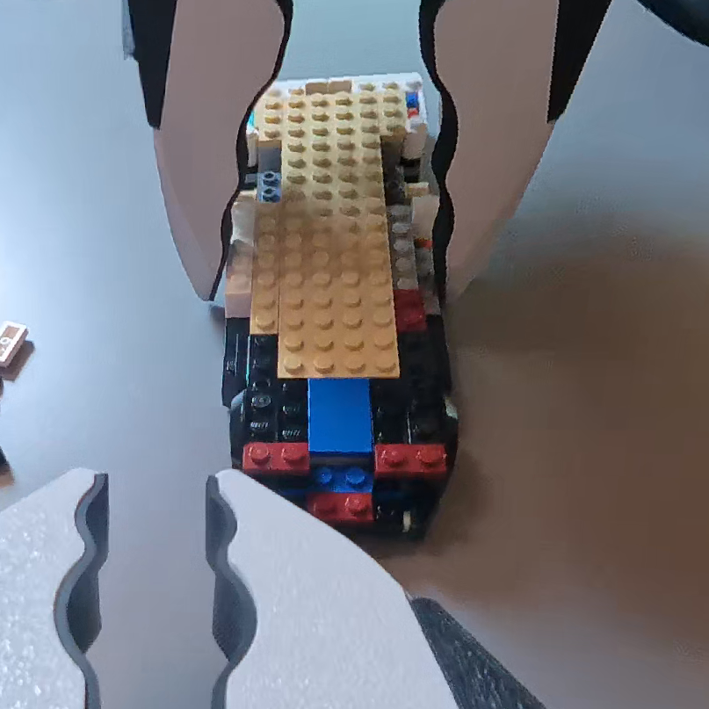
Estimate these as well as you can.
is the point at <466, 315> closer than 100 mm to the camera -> No
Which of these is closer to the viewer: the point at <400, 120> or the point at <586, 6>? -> The point at <586, 6>
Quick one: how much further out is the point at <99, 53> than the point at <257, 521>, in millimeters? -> 232 mm
